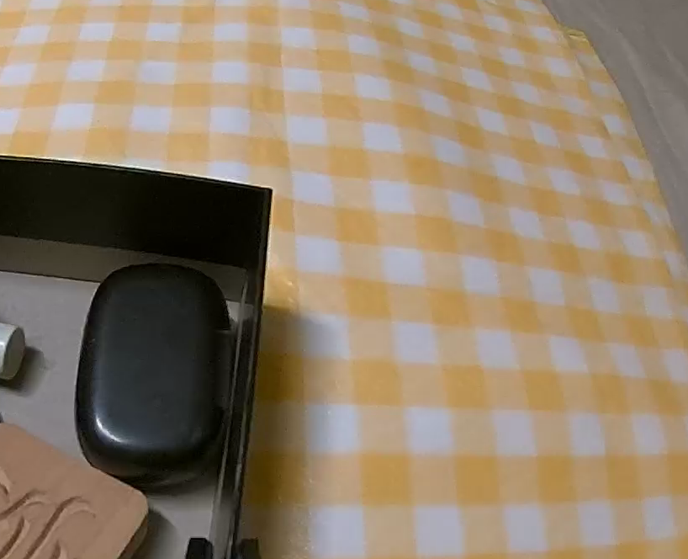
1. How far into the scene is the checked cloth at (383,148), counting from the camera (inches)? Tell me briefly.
Along the camera's viewing axis, the checked cloth at (383,148) is 12.7 in out.
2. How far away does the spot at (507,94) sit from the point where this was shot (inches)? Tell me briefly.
From where the picture was taken, the spot at (507,94) is about 15.3 in away.
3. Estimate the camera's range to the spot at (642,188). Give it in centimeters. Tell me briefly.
The estimated depth of the spot at (642,188) from the camera is 37.9 cm.
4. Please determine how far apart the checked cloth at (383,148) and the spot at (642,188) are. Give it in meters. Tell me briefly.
Going straight from the checked cloth at (383,148) to the spot at (642,188) covers 0.185 m.
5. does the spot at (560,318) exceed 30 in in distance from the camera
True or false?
false
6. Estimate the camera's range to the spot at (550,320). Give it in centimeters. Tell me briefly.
The distance from the camera to the spot at (550,320) is 29.1 cm.
